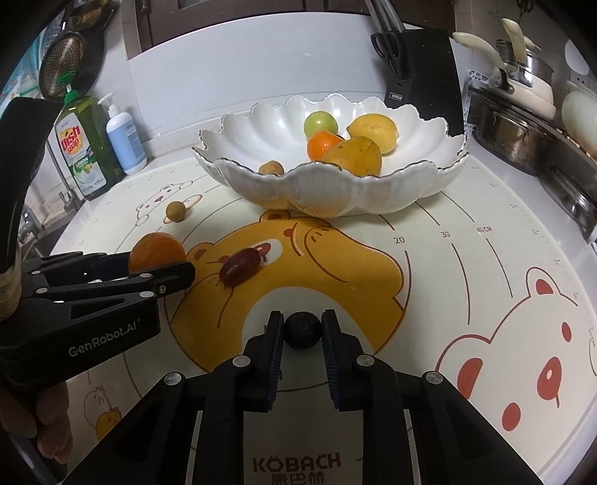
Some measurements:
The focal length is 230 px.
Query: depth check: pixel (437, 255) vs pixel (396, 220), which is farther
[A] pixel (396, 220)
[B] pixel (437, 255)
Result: [A]
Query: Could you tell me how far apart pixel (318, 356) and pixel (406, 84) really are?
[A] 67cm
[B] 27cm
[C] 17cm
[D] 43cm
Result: [D]
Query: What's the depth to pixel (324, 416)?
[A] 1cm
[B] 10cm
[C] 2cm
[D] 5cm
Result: [B]
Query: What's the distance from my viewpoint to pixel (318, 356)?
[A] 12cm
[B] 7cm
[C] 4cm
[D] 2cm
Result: [A]
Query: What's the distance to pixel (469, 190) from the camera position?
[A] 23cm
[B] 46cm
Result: [A]
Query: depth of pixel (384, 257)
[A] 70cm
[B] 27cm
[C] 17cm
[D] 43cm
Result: [C]
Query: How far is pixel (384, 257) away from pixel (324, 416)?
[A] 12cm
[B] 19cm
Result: [A]
